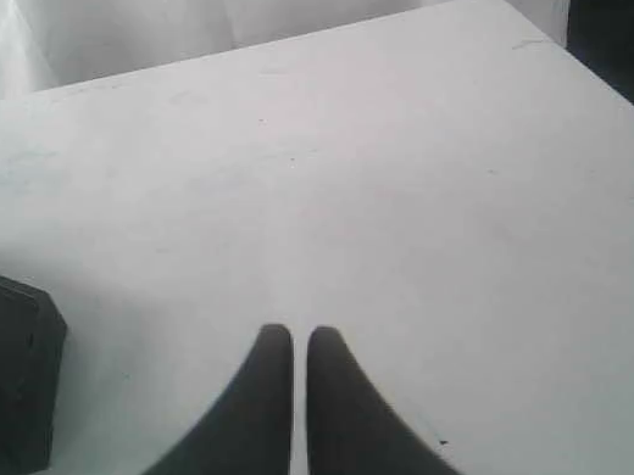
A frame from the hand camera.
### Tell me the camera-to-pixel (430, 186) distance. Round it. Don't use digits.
Forty centimetres

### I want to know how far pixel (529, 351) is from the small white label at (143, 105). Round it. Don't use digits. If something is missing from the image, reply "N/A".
N/A

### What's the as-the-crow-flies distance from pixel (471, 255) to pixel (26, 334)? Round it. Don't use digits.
Twenty-five centimetres

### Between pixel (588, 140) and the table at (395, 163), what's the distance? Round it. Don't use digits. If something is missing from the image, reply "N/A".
Thirteen centimetres

